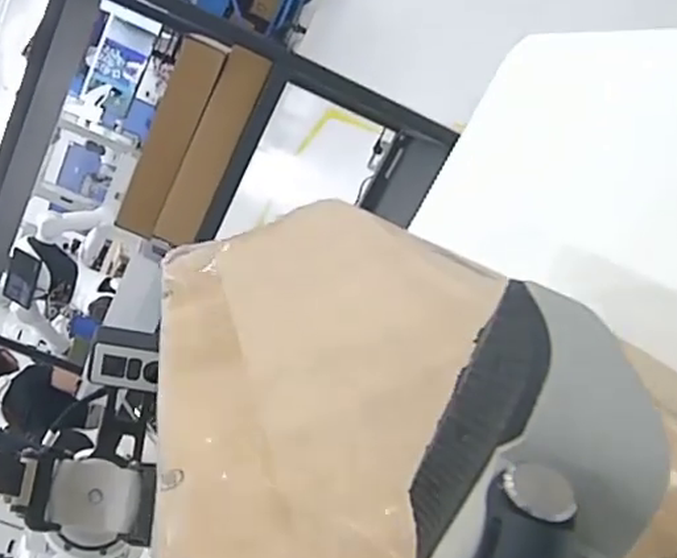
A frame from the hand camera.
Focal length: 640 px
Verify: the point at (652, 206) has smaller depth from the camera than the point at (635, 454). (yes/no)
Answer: no
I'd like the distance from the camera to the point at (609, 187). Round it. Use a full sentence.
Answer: The camera sees the point at (609, 187) at a depth of 0.46 meters.
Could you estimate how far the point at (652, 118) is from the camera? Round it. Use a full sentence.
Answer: Looking through the camera, the point at (652, 118) is about 0.45 meters away.
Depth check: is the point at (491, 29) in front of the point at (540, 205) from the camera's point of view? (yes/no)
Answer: no
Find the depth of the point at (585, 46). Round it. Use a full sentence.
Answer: The z-distance from the camera to the point at (585, 46) is 0.54 meters.
